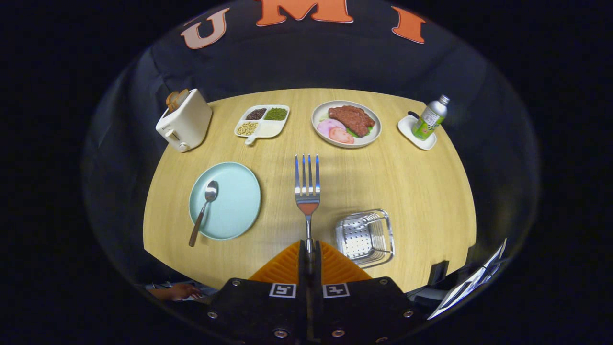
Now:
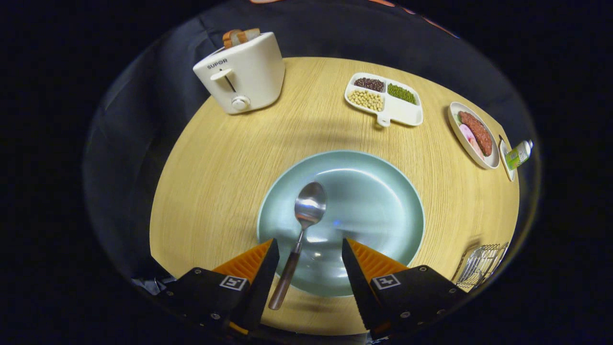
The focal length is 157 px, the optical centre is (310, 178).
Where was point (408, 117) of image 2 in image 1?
[272, 131]
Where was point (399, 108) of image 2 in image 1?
[266, 127]
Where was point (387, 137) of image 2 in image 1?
[255, 149]
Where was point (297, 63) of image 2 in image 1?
[222, 104]
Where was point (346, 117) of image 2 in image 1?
[236, 142]
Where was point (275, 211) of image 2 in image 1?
[197, 197]
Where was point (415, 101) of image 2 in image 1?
[284, 117]
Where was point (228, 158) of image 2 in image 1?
[181, 177]
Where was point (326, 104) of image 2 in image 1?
[227, 137]
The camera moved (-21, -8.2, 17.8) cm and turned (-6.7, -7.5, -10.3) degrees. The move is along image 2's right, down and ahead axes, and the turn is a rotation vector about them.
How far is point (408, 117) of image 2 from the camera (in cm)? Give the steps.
In image 1: (272, 131)
Lens distortion: too large to triangulate
Depth by eye ≈ 23.5 cm
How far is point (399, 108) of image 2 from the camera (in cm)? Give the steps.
In image 1: (266, 127)
Lens distortion: too large to triangulate
Depth by eye ≈ 24.1 cm
